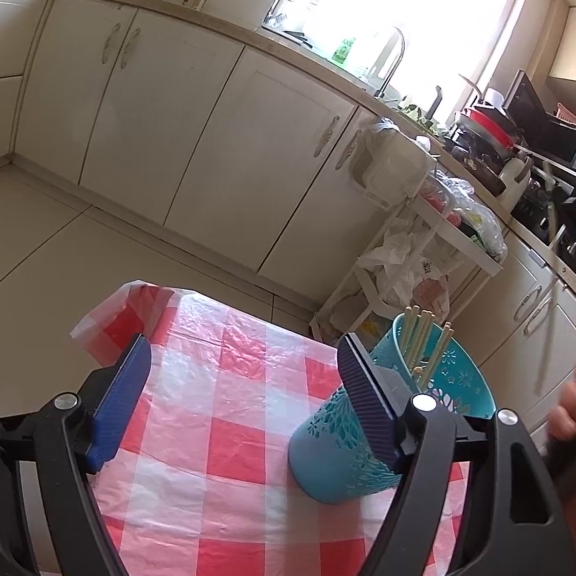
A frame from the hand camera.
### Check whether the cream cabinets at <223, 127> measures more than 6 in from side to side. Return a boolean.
True

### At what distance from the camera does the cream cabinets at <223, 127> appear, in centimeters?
90.7 cm.

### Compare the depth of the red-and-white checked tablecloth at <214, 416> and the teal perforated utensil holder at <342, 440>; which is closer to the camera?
The teal perforated utensil holder.

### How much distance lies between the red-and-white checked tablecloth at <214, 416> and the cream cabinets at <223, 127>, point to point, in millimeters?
839 mm.

